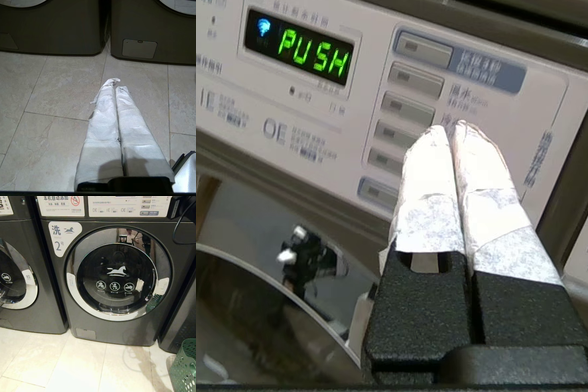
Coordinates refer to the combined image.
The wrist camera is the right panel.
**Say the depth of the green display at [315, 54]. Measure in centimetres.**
Roughly 23.2cm.

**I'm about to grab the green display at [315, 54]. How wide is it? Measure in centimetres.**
Approximately 2.2cm.

